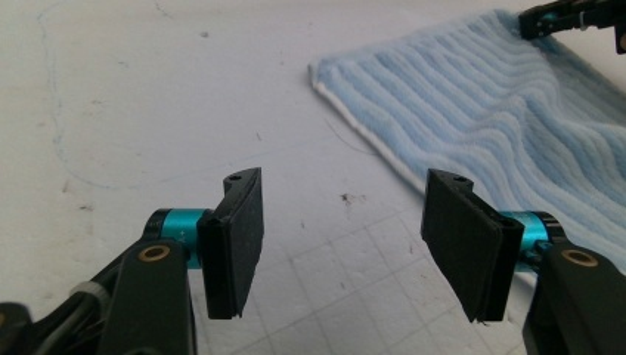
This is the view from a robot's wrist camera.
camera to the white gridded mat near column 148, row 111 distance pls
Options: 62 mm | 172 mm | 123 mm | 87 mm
172 mm
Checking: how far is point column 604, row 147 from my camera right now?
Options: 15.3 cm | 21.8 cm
21.8 cm
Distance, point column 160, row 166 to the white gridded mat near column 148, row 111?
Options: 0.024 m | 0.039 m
0.039 m
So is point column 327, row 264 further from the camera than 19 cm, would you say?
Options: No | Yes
No
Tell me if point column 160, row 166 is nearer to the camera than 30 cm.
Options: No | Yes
Yes
